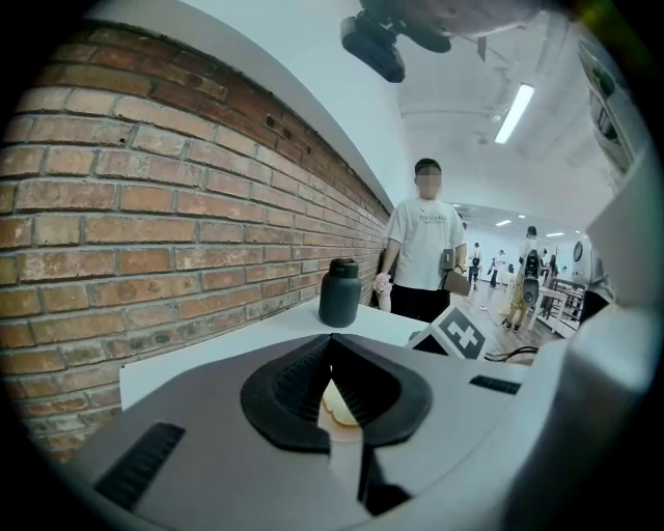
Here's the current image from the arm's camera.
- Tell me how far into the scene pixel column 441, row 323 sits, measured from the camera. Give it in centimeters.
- roughly 12.5cm
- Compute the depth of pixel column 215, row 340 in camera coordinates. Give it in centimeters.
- roughly 32.3cm
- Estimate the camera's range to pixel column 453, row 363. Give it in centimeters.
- roughly 6.0cm
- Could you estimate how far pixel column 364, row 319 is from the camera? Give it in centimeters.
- roughly 56.5cm
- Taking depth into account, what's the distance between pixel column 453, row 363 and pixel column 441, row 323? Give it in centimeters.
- roughly 7.7cm
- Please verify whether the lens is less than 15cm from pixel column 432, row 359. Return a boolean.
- true
